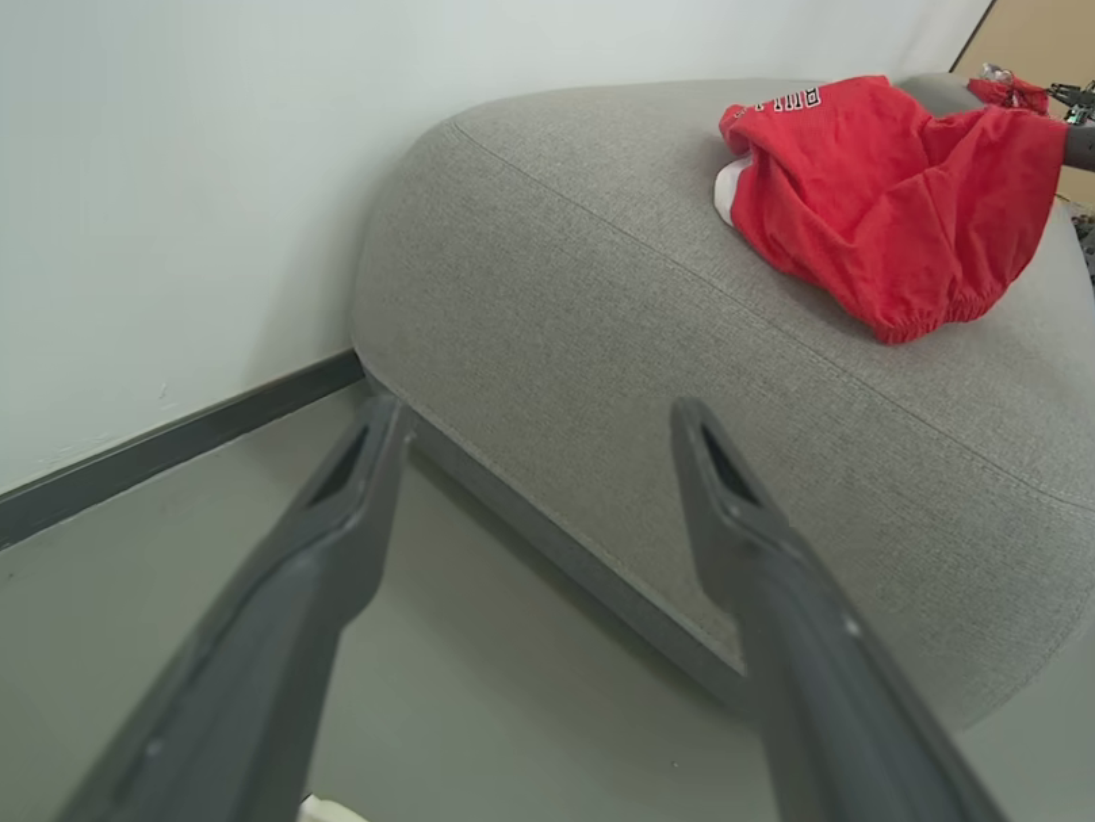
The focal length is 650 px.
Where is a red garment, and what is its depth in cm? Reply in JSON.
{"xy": [892, 197], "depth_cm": 38.3}
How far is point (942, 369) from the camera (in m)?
0.381
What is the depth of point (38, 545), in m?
0.451
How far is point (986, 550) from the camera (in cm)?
35.7
